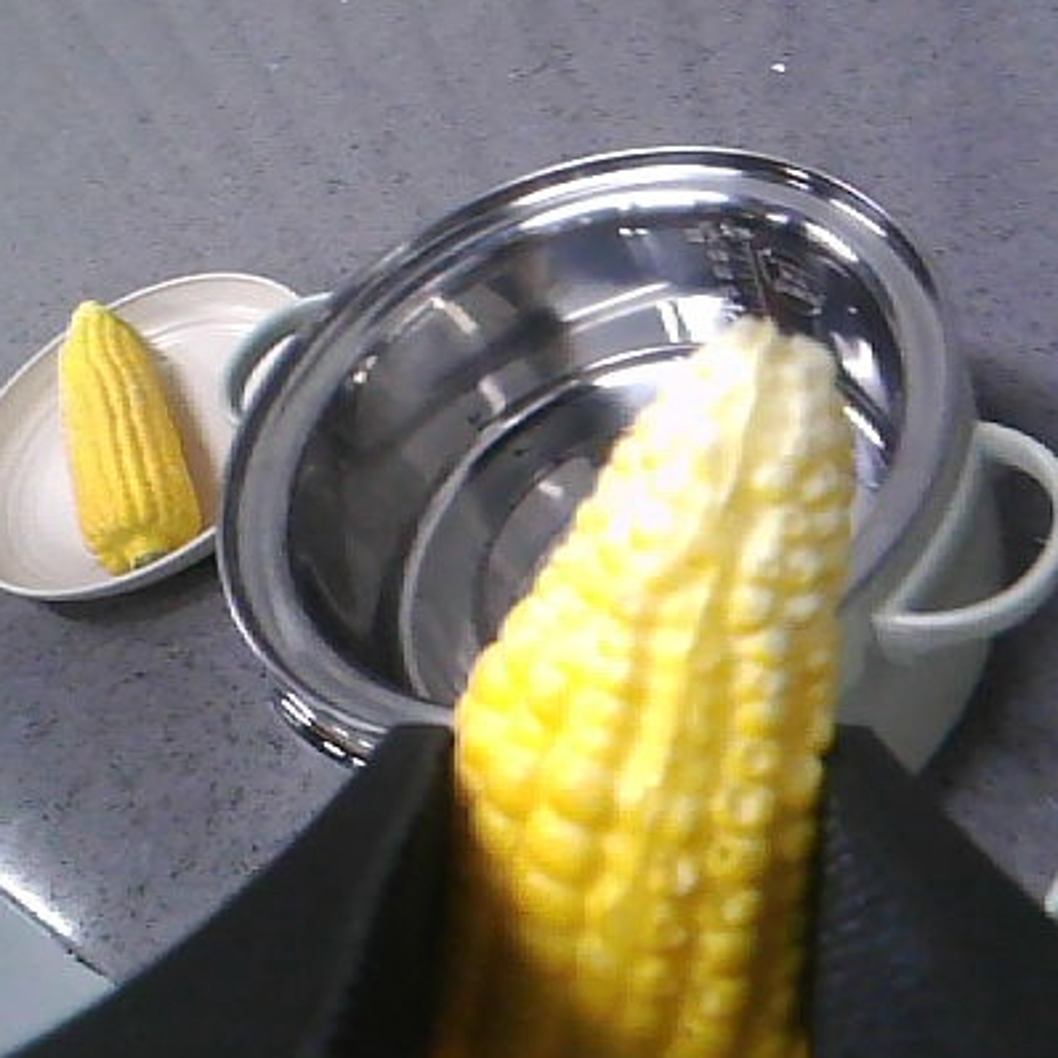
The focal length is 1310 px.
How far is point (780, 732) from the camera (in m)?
0.10
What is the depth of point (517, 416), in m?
0.51
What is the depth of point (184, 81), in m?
0.85
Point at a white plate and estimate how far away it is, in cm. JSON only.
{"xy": [11, 495], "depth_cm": 64.3}
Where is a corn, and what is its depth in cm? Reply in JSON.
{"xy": [649, 700], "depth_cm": 10.0}
